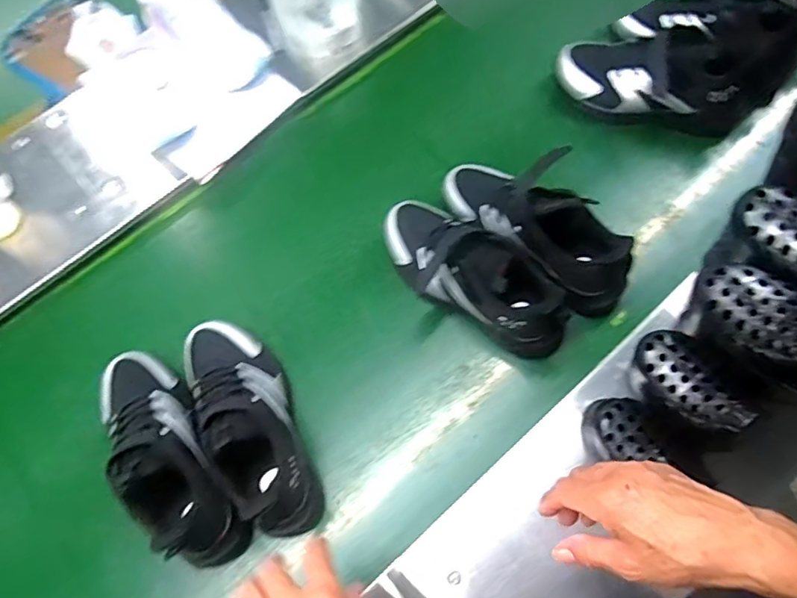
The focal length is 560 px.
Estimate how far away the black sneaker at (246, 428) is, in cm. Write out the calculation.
Edge pixels: (215, 320), (287, 538)
Physical span across the line of sight ≈ 25.9 cm
Apparent span = √((287 - 215)² + (538 - 320)²) = 230 px
Depth = focal length · physical span / apparent span = 560 · 25.9 / 230 = 63.1 cm
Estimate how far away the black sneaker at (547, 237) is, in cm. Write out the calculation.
Edge pixels: (454, 167), (618, 302)
Physical span across the line of sight ≈ 25.7 cm
Apparent span = √((618 - 454)² + (302 - 167)²) = 212 px
Depth = focal length · physical span / apparent span = 560 · 25.7 / 212 = 67.9 cm
